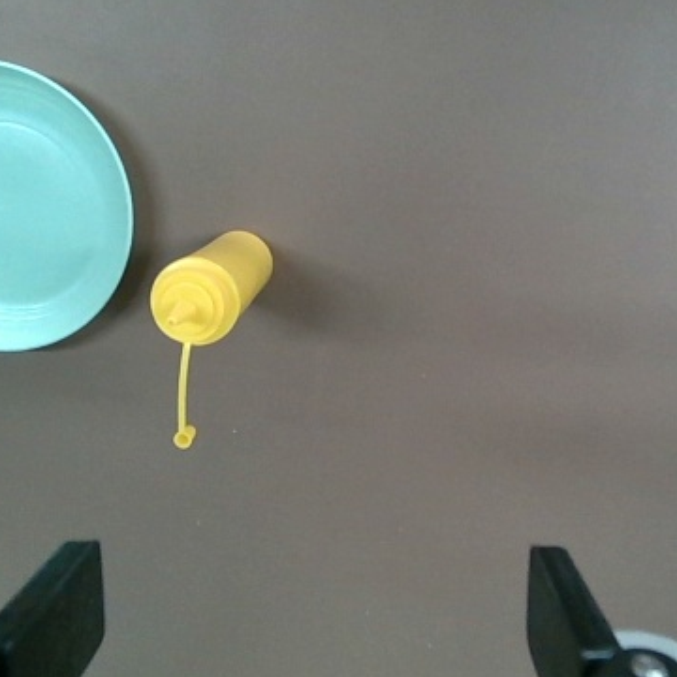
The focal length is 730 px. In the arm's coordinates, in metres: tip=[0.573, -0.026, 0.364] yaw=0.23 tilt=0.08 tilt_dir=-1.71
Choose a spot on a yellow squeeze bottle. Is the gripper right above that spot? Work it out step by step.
Yellow squeeze bottle: at (204, 292)
Spot straight below the gripper: (363, 284)
Gap right in the image: about -0.077 m
Gap up in the image: about 0.023 m
Image right, in the arm's axes = (cos(yaw), sin(yaw)) = (cos(0.23), sin(0.23)) = (0.974, 0.228)
Image up, in the arm's axes = (-sin(yaw), cos(yaw)) = (-0.228, 0.974)
Move = gap right * image right + gap up * image up = -0.077 * (0.974, 0.228) + 0.023 * (-0.228, 0.974) = (-0.080, 0.005) m
Goal = tip + move = (0.573, -0.026) + (-0.080, 0.005) = (0.493, -0.021) m
Distance to move = sqrt((-0.080)^2 + 0.005^2) = 0.080 m
Lined up (within 0.02 m)? 0.080 >= 0.02, so no
